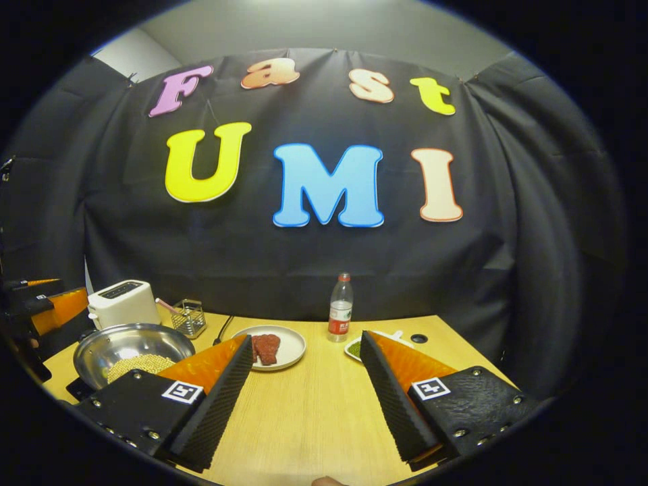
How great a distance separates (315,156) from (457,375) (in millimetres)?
681

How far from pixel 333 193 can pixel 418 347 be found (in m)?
0.567

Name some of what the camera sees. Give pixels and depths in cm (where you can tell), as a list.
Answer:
- bottle (339, 307): 53.9 cm
- cooktop (75, 390)
- white toaster (122, 304): 32.4 cm
- pot (131, 347)
- wire utensil rack (187, 317)

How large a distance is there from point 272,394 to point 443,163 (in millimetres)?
897

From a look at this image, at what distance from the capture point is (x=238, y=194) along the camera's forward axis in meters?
0.622

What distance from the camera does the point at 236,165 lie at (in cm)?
60.2

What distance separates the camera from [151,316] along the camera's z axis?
17.33 inches

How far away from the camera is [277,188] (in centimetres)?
62.9

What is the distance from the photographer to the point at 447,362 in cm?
40.1

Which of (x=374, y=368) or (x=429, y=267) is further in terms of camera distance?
(x=429, y=267)

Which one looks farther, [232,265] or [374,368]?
[232,265]

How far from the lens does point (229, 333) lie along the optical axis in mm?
541

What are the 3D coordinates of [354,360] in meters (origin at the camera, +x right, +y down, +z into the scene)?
(0.084, 0.328, 0.464)

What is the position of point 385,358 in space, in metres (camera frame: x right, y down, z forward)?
(0.036, 0.073, 0.103)

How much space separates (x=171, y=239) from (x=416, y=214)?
0.812m

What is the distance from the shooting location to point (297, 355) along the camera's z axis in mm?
468

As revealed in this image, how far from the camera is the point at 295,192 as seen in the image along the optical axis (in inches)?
24.95
